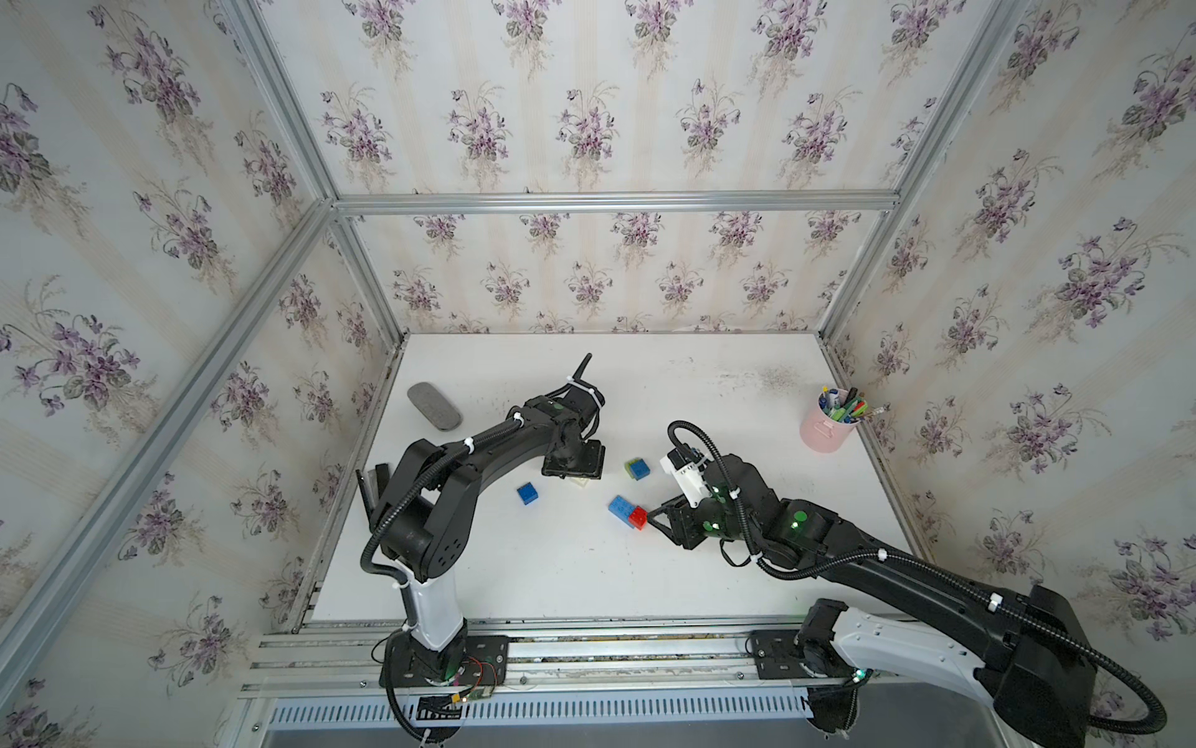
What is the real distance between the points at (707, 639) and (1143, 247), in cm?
81.3
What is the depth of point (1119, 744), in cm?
59.5
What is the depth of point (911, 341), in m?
0.981
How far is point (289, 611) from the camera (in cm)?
82.2
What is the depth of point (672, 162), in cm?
94.0
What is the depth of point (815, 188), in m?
0.971
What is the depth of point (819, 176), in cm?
95.3
